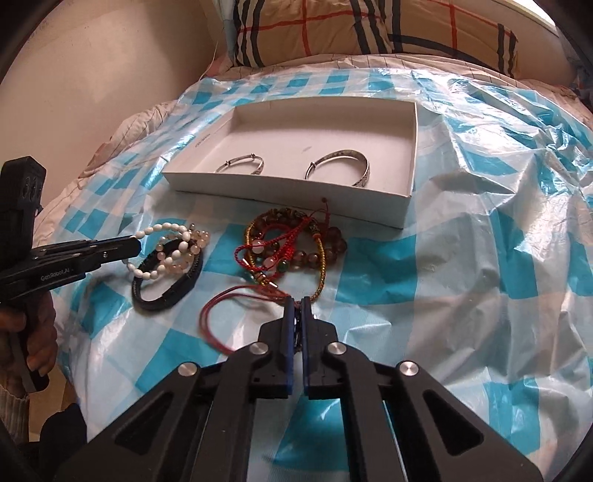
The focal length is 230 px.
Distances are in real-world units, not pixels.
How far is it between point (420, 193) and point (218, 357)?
0.642 feet

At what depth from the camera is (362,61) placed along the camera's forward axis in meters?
0.51

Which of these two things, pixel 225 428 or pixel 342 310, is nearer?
pixel 225 428

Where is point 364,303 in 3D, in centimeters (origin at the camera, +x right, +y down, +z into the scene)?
(4.3, 3.5, 14.0)

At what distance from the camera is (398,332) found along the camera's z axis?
11.8cm

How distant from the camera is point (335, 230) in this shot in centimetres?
17.6

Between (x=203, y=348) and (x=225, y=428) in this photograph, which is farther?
(x=203, y=348)

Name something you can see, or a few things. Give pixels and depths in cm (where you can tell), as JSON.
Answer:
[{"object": "red cord bracelet", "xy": [219, 315]}, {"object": "white shallow box", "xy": [281, 189], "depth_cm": 18.9}, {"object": "black braided band", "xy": [166, 292]}, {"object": "white bead bracelet", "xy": [162, 267]}]

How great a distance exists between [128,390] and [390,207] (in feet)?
0.75

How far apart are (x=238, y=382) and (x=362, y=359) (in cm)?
4.3

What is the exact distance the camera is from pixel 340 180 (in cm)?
20.9

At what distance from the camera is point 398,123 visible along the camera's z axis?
240 millimetres

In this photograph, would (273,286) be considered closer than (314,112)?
Yes

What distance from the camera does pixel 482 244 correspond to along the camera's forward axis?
106 millimetres

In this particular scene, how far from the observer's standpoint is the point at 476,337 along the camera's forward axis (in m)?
0.09

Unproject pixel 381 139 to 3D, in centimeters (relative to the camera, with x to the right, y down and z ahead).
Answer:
(10.0, -12.9, 23.5)

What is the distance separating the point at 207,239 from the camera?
0.651 feet

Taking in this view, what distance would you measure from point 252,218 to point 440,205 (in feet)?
0.53
